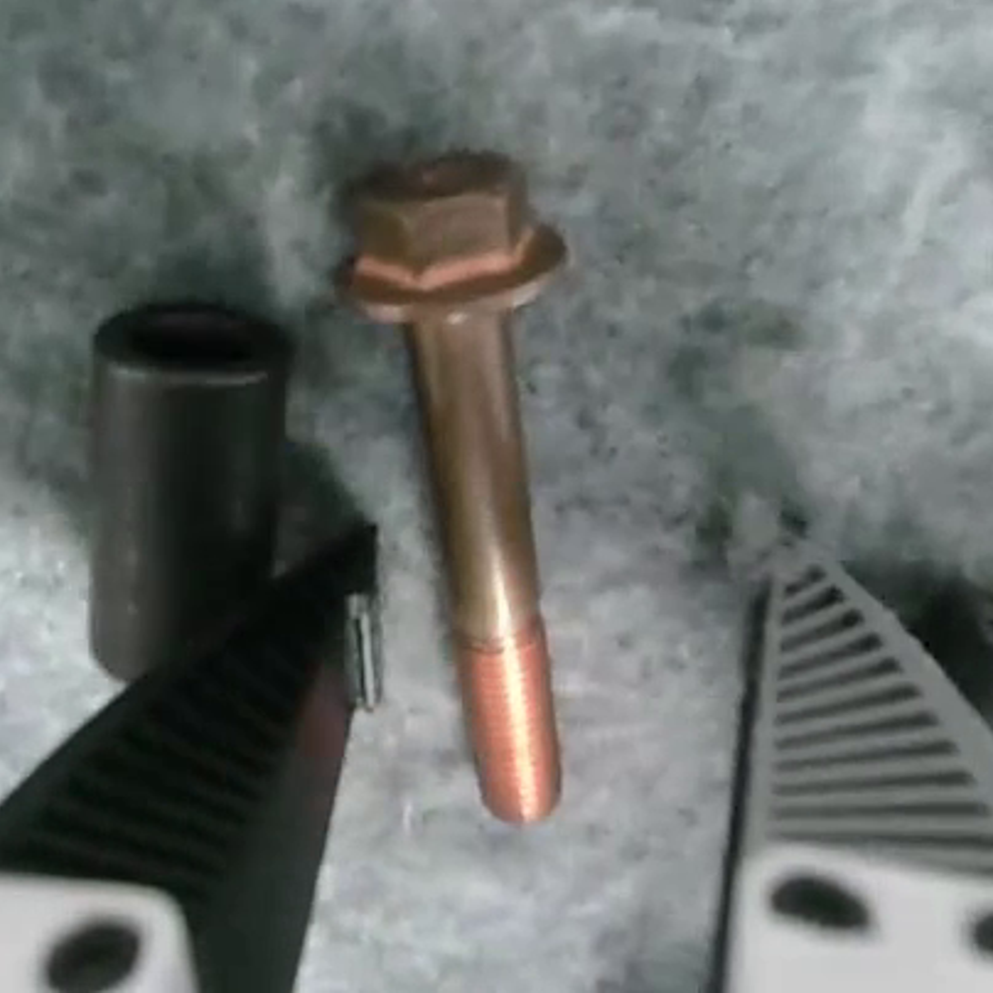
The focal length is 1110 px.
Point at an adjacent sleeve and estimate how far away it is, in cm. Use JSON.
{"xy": [183, 478], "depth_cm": 9.9}
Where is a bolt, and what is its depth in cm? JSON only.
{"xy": [468, 527], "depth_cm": 11.0}
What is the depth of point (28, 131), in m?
0.099
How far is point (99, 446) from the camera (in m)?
0.100
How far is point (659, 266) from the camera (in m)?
0.104
